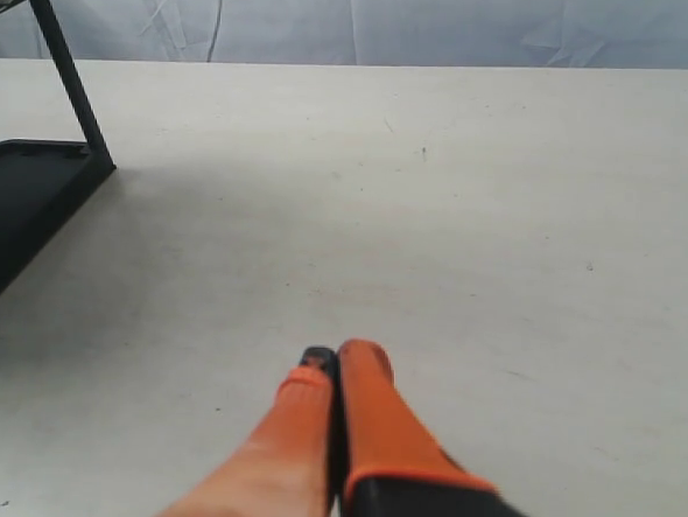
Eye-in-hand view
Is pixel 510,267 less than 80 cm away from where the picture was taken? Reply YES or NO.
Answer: YES
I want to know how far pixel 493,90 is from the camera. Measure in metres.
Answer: 0.586 m or so.
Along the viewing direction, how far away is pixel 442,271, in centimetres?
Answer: Estimated at 38.5 cm.
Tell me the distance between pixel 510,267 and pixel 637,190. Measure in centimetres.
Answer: Roughly 13.4 cm in a straight line.
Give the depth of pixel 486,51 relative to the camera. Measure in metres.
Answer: About 0.689 m from the camera.
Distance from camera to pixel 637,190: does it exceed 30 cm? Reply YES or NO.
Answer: YES
